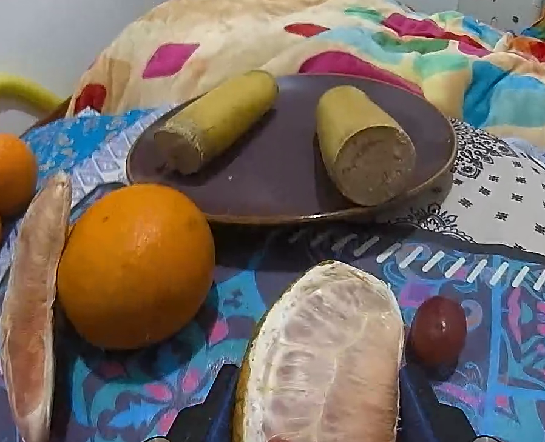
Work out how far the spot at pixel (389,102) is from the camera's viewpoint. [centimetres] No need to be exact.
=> Close to 24 centimetres.
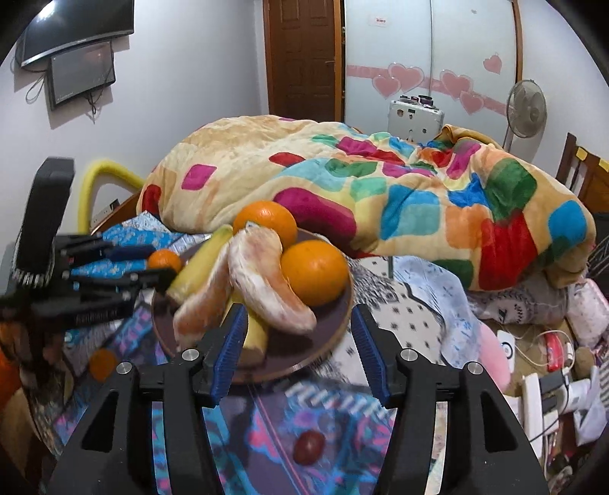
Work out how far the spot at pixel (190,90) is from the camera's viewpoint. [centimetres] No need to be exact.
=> Close to 133 centimetres.
